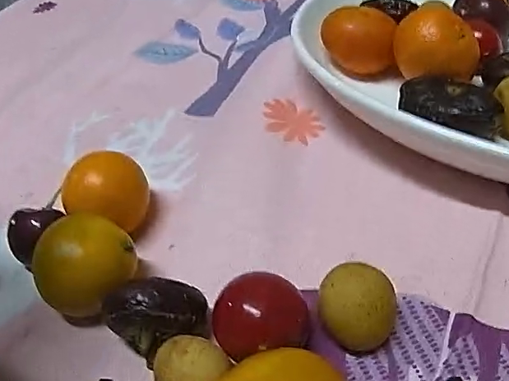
Is the pale yellow round fruit near (357,305) narrow enough to fit in the gripper, which opens to 4 cm?
=> yep
To reach the pale yellow round fruit near (357,305), which vertical direction in the picture must the small yellow fruit near (191,365) travel?
=> up
right or left: where does the pale yellow round fruit near (357,305) have to go to get to the small yellow fruit near (191,365)?
=> left
In image coordinates, is the pale yellow round fruit near (357,305) located right or left of the wrinkled dark date?
=> right
Compared with the red tomato near (261,314), which side is the wrinkled dark date on in the image, left or right?
=> left
